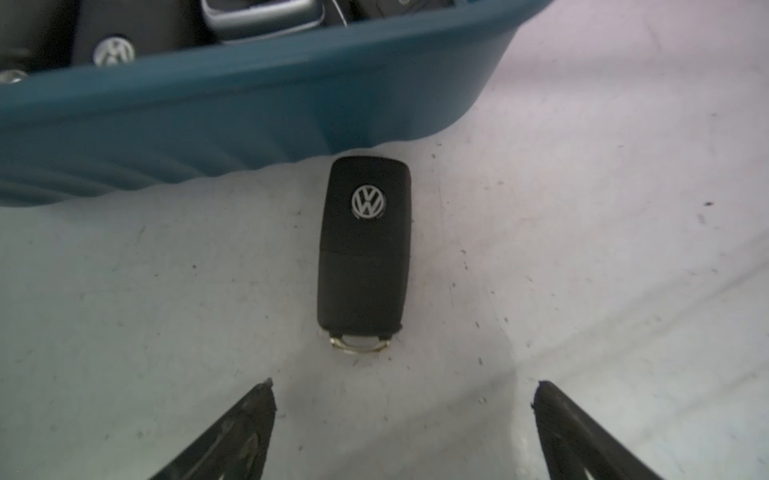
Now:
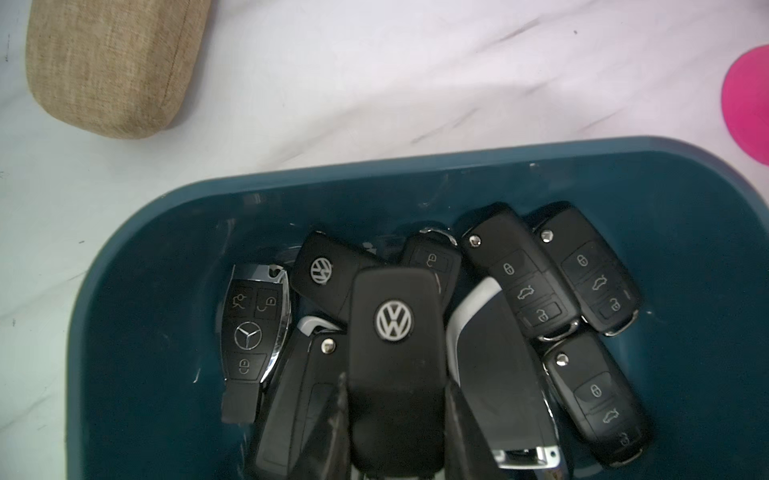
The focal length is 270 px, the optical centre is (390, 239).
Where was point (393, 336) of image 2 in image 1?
moved
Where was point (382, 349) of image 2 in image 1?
moved
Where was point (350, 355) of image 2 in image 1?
moved
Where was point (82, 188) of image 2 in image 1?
out of view
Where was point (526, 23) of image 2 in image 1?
out of view
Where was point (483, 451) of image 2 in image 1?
on the gripper
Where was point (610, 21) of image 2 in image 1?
out of view
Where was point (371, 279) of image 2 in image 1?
moved
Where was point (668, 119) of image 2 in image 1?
out of view
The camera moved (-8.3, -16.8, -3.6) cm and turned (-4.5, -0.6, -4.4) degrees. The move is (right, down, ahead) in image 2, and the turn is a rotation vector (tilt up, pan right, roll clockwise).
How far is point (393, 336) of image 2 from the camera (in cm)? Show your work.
Same point in image 1: it moved, so can't triangulate
Estimated depth ≈ 8.1 cm
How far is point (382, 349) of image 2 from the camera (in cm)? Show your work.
Same point in image 1: it moved, so can't triangulate
Estimated depth ≈ 8.1 cm
